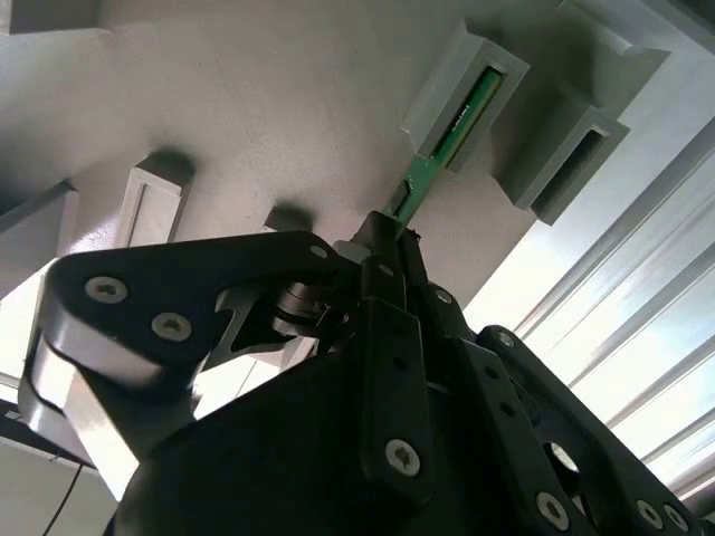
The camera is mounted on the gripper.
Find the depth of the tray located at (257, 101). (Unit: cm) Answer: 14.6 centimetres.
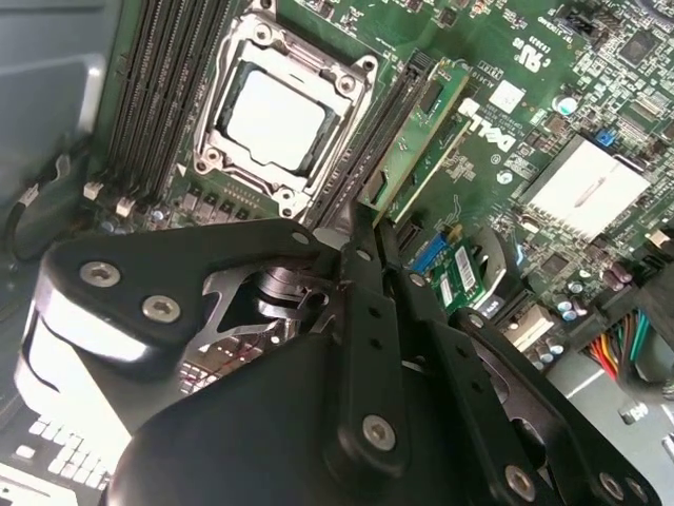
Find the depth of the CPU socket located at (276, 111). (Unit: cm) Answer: 21.3 centimetres.
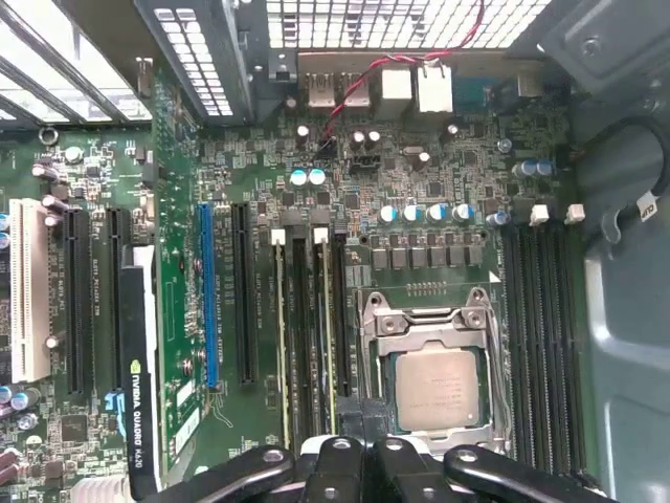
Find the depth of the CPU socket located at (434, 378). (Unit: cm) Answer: 21.3 centimetres.
